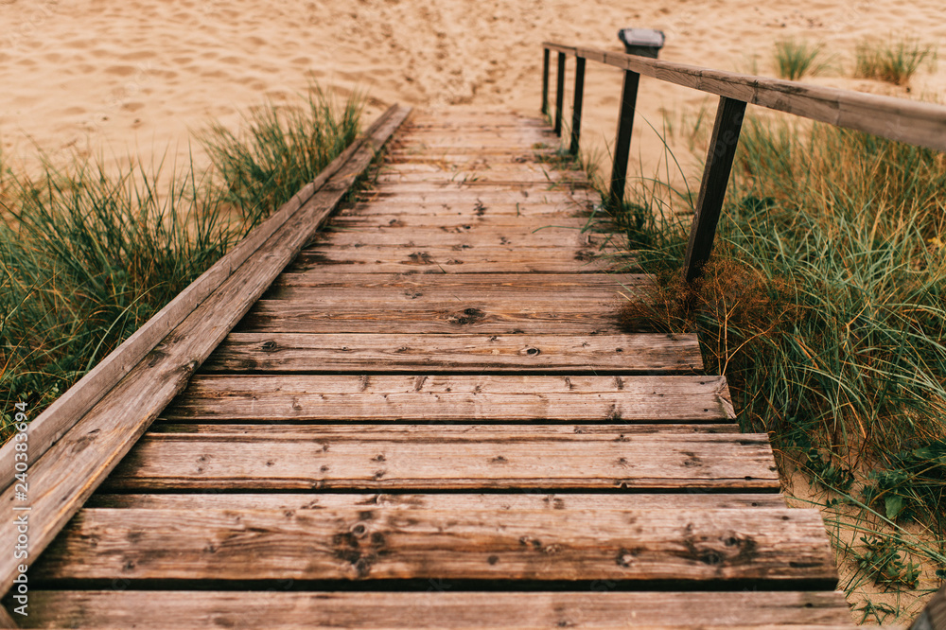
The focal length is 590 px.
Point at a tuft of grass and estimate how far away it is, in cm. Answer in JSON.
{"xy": [279, 150], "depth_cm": 251.4}
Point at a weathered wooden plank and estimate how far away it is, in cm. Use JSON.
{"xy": [441, 610], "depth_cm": 78.2}
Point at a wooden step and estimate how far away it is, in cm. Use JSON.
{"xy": [445, 547], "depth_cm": 84.1}
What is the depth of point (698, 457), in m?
1.000
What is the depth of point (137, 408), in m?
1.052
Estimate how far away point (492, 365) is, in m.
1.227
